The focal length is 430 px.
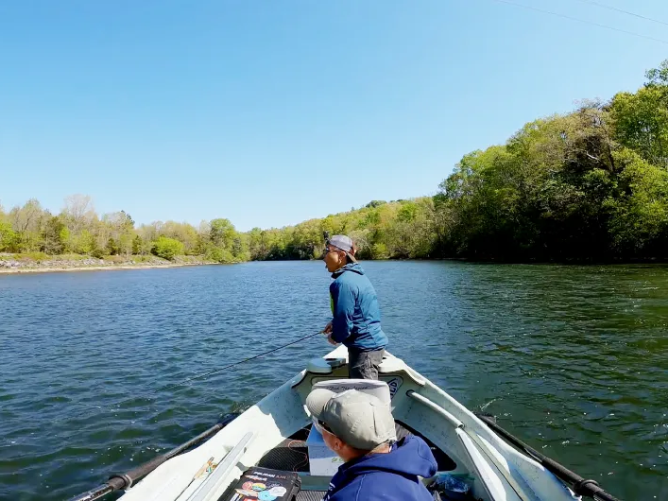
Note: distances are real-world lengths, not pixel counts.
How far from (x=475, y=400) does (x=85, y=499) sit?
6.78m

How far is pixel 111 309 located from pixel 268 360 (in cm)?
1567

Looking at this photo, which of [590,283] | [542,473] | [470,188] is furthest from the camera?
[470,188]

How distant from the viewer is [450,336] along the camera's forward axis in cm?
1386

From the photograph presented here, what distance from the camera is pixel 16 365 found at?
12025 millimetres

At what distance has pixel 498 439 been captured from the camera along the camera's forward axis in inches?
172

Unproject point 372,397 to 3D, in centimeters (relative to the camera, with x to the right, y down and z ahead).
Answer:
(18, 69, 200)

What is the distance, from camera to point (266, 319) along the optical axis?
19.4 meters

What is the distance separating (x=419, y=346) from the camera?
12.8 m

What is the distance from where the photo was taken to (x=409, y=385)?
6.28 meters

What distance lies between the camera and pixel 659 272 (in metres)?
26.0

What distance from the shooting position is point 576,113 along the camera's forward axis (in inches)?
1745

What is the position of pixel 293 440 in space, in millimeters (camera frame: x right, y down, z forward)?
(-542, 2539, 5725)

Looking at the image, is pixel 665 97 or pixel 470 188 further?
pixel 470 188

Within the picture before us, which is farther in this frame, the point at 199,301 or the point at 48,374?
the point at 199,301

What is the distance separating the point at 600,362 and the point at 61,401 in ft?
38.9

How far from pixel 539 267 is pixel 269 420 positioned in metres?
37.5

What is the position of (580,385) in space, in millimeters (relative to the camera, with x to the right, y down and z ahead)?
(4944, 2701, 8426)

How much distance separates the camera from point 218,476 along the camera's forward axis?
4.03 m

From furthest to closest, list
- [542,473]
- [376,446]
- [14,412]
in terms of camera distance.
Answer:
[14,412] → [542,473] → [376,446]

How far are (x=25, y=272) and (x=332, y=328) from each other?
8471 centimetres

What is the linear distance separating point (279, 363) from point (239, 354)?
1712 millimetres

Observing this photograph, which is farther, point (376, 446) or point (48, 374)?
point (48, 374)
